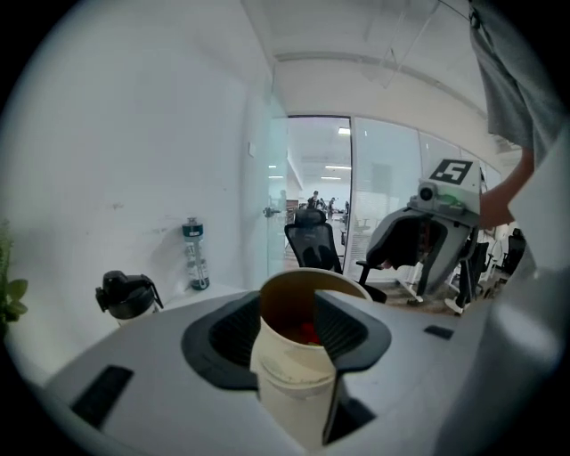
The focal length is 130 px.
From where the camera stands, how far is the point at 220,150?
554 mm

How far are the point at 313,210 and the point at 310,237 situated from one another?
268 mm

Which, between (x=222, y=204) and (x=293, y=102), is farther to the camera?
(x=293, y=102)

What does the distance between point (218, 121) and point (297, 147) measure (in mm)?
1550

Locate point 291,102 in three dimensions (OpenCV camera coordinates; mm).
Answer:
(75, -1759, 1493)

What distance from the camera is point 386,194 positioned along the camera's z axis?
1.561m

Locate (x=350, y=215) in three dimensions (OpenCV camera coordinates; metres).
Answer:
(0.871, -0.148, 1.716)

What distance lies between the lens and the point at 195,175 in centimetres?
43.7

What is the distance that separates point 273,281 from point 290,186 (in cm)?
193.4

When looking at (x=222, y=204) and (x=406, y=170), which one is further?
(x=406, y=170)

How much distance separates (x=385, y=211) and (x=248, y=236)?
70.74 inches

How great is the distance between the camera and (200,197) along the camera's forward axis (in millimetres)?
479

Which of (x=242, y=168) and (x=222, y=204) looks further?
(x=242, y=168)

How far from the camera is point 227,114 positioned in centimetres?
54.3

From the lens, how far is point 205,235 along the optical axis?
1.705 feet

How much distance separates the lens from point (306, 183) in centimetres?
196.4

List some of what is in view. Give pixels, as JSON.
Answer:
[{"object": "container", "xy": [294, 382]}, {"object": "red block", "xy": [308, 334]}]

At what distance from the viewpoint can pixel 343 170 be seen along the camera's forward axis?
1.791 metres
